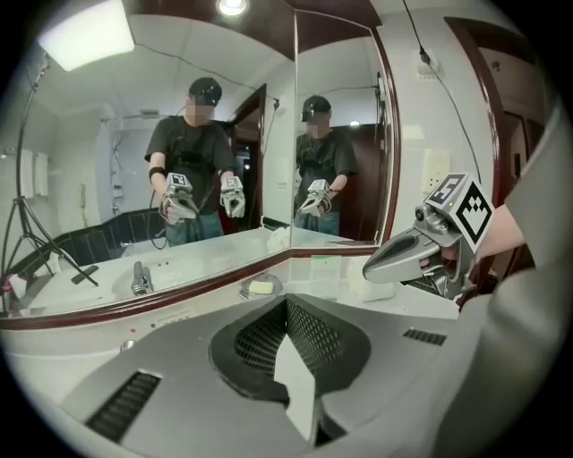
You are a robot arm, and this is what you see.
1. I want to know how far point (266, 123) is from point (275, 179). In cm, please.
Just about 42.1cm.
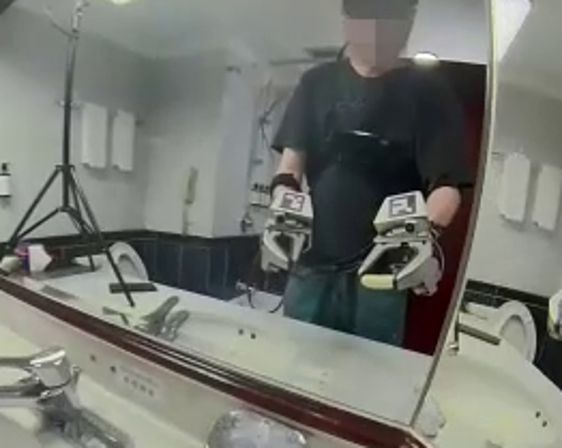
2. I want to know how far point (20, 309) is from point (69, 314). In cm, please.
Just about 21.1cm.
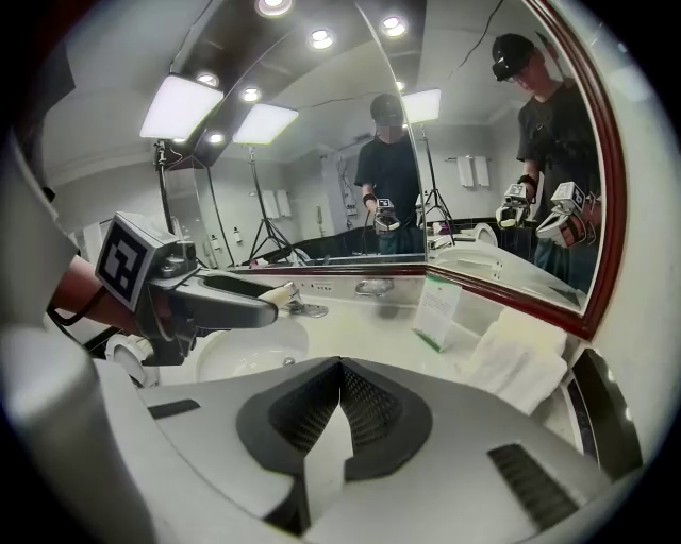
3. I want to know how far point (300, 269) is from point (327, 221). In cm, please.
Just about 165.0cm.
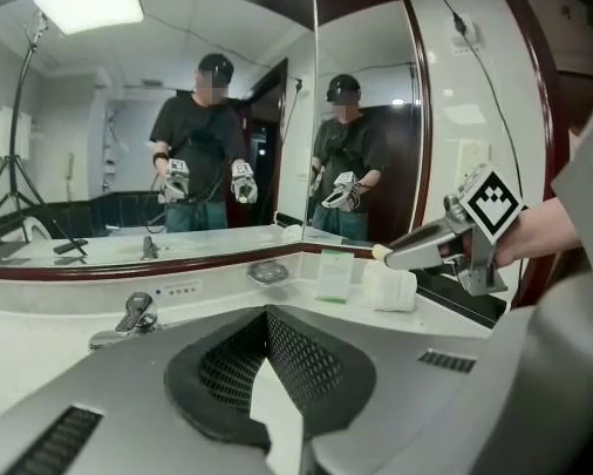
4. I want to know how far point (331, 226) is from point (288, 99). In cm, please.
Just about 88.5cm.
